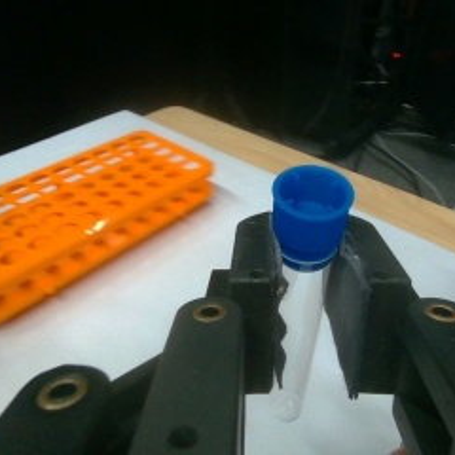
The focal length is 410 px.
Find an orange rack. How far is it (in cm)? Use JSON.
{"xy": [6, 245], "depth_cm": 32.3}
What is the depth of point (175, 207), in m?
0.40
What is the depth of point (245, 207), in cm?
43.9
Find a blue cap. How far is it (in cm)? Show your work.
Location: (308, 239)
Endpoints: (313, 165), (313, 270)
Size in pixels = 270 − 165 = 105 px
Real size ≈ 2.2 cm
Distance from the camera = focal length × real size ÷ size in pixels = 410 × 2.2 ÷ 105 = 8.6 cm
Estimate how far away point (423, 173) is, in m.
1.71
